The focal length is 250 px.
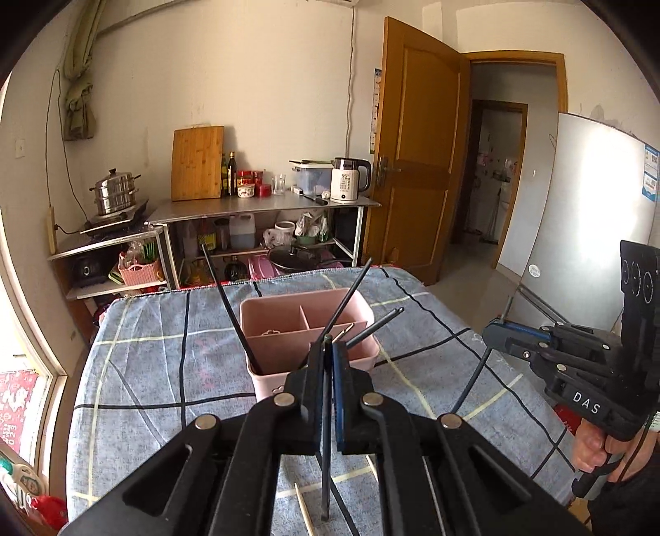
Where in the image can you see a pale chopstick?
[303,509]

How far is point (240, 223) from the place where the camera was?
1397 mm

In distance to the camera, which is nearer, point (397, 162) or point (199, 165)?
point (199, 165)

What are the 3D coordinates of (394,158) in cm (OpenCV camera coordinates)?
(40.4, -73.5, 132.5)

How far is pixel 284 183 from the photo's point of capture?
1389 millimetres

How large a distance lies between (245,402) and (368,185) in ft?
4.011

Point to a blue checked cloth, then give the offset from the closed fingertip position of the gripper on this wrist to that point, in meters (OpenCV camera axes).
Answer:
(164, 371), offset (-0.255, 0.104, 0.195)

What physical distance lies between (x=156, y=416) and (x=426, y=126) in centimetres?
177.2

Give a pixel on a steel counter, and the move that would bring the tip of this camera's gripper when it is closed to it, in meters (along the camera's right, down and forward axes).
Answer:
(264, 203), offset (-0.313, -0.439, 1.086)

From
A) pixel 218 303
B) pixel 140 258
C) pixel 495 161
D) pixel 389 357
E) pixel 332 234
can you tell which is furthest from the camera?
pixel 495 161

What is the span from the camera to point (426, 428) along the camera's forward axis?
2.58 inches

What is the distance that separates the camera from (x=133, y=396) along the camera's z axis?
27.0 centimetres

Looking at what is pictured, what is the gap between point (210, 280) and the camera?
1.446 m

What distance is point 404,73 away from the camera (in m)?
1.043

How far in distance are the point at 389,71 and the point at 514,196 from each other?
200.5 cm

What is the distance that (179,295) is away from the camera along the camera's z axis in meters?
0.496

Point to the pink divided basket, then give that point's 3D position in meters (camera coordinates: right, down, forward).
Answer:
(268, 381), at (-0.058, 0.098, 0.238)

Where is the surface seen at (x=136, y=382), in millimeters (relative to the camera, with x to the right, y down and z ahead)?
(-297, 154, 293)

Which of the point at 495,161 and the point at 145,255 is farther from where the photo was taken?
the point at 495,161

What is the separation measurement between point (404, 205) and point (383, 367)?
1365mm

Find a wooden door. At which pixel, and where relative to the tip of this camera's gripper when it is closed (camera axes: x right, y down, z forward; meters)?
(417, 164), offset (0.573, -0.783, 1.270)

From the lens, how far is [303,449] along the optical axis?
0.218ft

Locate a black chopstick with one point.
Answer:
[326,453]
